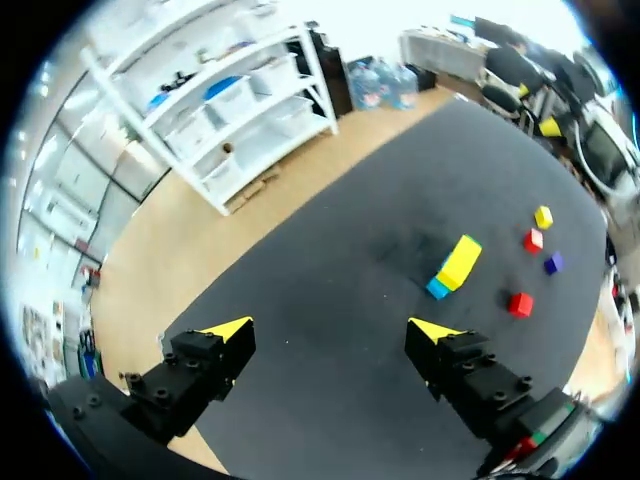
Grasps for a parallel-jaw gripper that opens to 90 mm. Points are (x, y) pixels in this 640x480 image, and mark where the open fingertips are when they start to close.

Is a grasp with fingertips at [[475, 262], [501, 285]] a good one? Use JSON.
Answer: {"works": false, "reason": "finger_hits_object"}

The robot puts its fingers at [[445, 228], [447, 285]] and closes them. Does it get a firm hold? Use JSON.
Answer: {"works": false, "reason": "finger_hits_object"}

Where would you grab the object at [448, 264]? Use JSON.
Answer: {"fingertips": [[440, 255], [469, 279]]}

